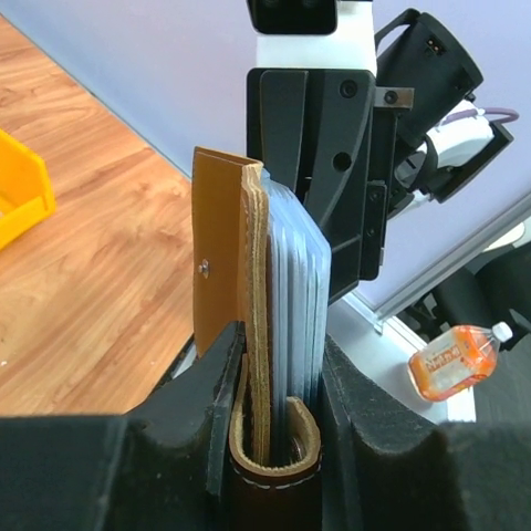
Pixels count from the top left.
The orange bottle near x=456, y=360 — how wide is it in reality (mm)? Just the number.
105
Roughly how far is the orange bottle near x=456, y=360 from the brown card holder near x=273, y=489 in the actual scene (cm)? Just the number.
83.9
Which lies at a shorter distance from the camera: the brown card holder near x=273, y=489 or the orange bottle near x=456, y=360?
brown card holder
